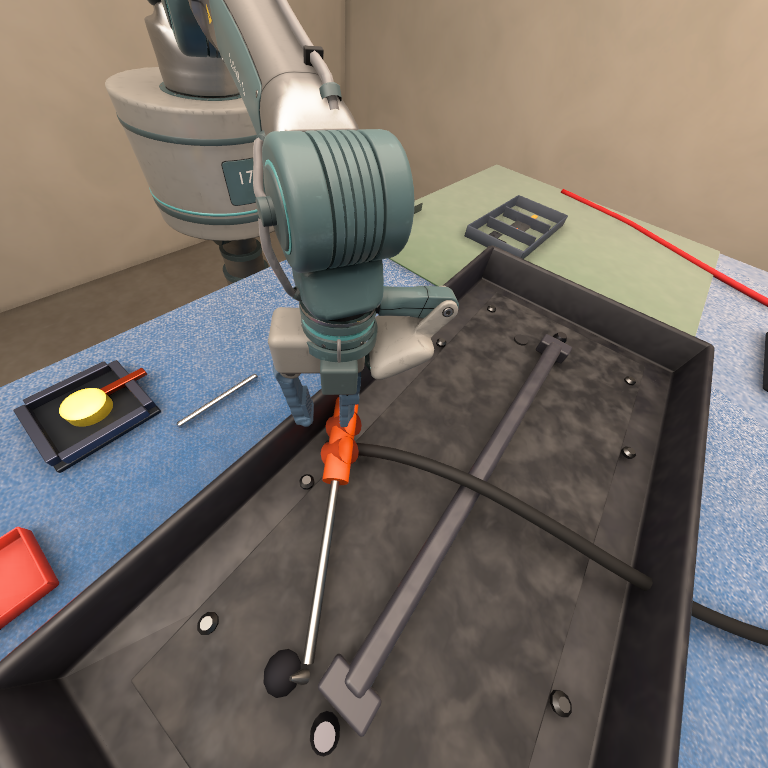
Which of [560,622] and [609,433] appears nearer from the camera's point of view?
[560,622]

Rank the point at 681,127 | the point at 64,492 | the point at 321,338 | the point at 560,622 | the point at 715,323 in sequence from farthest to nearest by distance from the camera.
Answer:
1. the point at 681,127
2. the point at 715,323
3. the point at 64,492
4. the point at 560,622
5. the point at 321,338

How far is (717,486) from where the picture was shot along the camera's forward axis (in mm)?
519

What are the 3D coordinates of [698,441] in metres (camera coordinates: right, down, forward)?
(0.456, 0.083, 0.460)

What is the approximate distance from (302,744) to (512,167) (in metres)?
2.28

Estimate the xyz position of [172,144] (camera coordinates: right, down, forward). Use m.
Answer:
(-0.422, -0.478, 0.632)

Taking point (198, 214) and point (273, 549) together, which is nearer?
point (273, 549)

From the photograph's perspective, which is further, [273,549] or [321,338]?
[273,549]

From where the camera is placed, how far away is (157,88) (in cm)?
64.4

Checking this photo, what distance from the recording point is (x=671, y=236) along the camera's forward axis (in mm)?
1078

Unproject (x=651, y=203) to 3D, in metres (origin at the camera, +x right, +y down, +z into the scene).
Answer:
(1.258, -0.849, 1.490)

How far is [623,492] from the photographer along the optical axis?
0.48m

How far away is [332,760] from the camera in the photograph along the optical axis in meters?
0.28

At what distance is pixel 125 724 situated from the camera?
0.29m

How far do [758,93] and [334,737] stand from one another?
6.995ft

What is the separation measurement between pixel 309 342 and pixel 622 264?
41.37 inches

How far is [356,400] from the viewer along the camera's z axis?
350 millimetres

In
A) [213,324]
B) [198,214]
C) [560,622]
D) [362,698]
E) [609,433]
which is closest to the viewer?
[362,698]

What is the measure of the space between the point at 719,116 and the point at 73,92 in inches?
100.97

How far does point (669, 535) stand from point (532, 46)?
2.06m

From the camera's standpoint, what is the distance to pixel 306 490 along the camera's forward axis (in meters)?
0.43

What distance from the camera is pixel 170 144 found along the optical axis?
63.3 cm

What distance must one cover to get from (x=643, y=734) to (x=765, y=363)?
83.9cm
